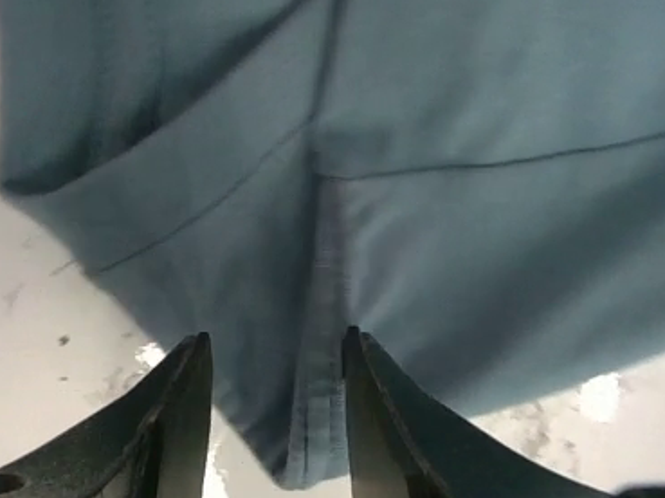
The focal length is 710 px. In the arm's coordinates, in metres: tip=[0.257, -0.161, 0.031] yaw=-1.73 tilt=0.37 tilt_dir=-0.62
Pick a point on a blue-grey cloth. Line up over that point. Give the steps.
Blue-grey cloth: pixel (485, 96)
Where the gripper would land: (261, 300)
Gap right in the picture: about 0.049 m
Gap up in the picture: about 0.046 m
Picture right, in the arm's axes = (cos(yaw), sin(yaw)) = (cos(-1.73), sin(-1.73)) = (-0.159, -0.987)
Picture up, in the arm's axes = (-sin(yaw), cos(yaw)) = (0.987, -0.159)
Move = gap right * picture right + gap up * picture up = 0.049 * (-0.159, -0.987) + 0.046 * (0.987, -0.159) = (0.038, -0.056) m
Target = tip + move = (0.257, -0.161) + (0.038, -0.056) = (0.295, -0.217) m
Length of the move = sqrt(0.038^2 + (-0.056)^2) = 0.068 m
Already lined up (within 0.02 m)? 0.068 >= 0.02, so no
